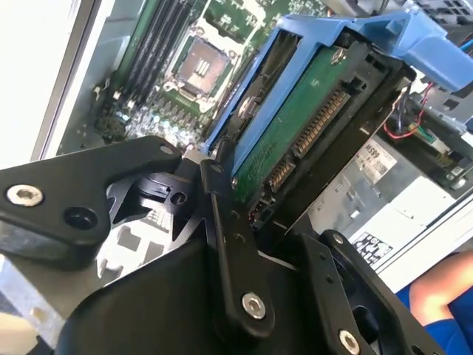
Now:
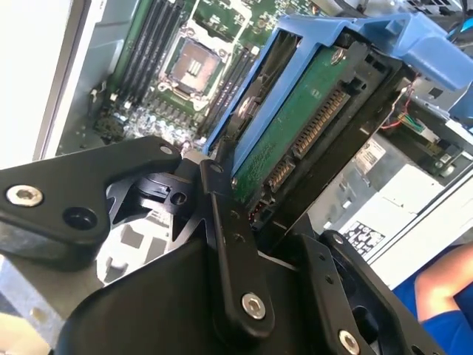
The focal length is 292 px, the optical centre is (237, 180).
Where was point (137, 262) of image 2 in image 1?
[133, 264]
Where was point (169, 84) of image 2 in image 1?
[175, 84]
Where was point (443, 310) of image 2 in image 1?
[438, 319]
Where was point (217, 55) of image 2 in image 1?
[227, 55]
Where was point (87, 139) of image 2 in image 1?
[88, 138]
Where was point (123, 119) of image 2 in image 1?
[126, 118]
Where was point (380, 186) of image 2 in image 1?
[391, 197]
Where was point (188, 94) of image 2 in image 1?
[195, 95]
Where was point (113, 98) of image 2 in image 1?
[116, 96]
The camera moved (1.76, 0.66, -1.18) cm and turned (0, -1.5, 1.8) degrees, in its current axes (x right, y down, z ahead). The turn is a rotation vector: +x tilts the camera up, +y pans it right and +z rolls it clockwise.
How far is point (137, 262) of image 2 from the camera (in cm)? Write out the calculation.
Same point in image 1: (133, 264)
Lens distortion: small
With the camera's turn undone = (133, 264) rotated by (0, 1.5, -1.8) degrees = (144, 266)
Shift in x = 144 − 137 = 7 px, too small to triangulate
Depth ≈ 60.1 cm
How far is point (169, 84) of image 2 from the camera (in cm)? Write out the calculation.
Same point in image 1: (175, 84)
Lens distortion: small
With the camera's turn undone = (175, 84) rotated by (0, 1.5, -1.8) degrees = (180, 86)
Shift in x = 180 − 169 = 11 px
Pixels from centre = 180 − 237 = -57 px
Depth = (focal length × move right − pixels from centre × move ahead) / shift = (292 × 1.76 − (-57) × (-1.18)) / 11 = (513.92 − 67.26) / 11 = 446.66 / 11 = 40.6 cm
